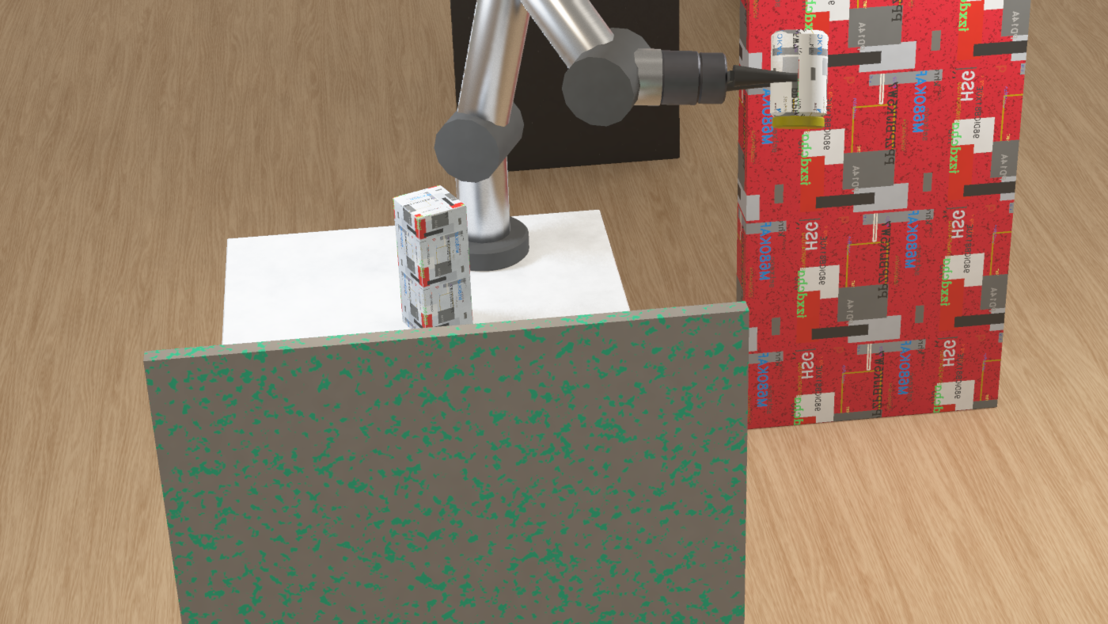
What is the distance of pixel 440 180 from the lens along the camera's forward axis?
5.29 m

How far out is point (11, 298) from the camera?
4804 millimetres

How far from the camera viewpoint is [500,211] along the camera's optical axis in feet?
10.27

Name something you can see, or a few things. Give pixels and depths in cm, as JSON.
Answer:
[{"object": "jar", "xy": [810, 84], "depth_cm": 286.6}]

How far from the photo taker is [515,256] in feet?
10.32

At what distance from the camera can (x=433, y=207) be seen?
2.88 m

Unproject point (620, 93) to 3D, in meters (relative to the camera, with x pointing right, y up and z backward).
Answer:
(0.090, 0.295, -2.835)

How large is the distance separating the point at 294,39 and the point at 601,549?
4154 millimetres

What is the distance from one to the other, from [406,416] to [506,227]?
1057 millimetres

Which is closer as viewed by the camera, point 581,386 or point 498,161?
point 581,386

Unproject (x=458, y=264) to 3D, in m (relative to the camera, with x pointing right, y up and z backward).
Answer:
(-0.133, 0.067, -2.921)

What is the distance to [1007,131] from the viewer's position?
395.5cm

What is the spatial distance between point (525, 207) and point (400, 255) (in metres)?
2.20

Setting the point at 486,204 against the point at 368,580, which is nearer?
the point at 368,580

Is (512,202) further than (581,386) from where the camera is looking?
Yes

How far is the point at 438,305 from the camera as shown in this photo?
2.93m

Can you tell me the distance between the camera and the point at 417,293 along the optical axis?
9.617 ft

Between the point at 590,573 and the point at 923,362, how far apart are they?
2066mm
